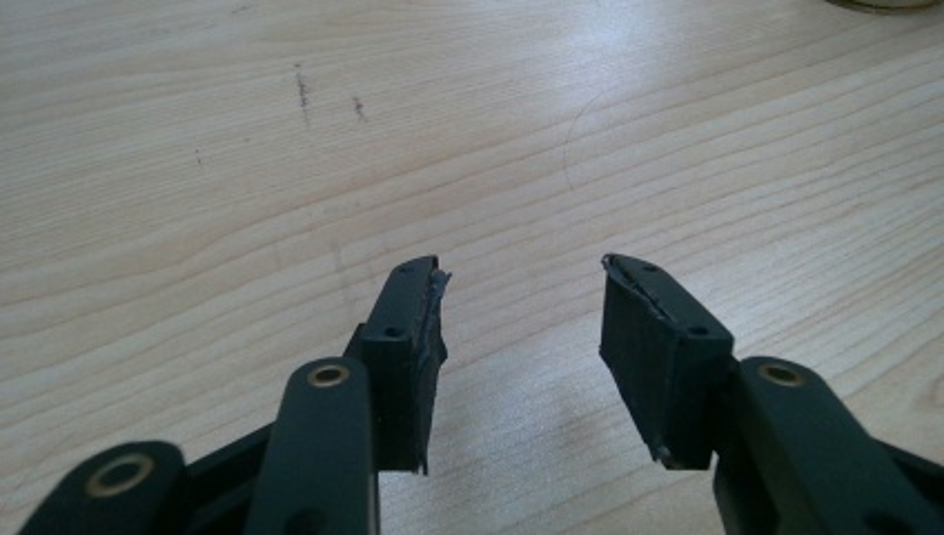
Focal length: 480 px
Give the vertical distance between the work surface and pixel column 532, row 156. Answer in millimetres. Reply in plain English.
Its height is 0 mm.

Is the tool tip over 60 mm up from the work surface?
no

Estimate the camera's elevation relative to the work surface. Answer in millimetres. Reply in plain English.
It's 130 mm up.

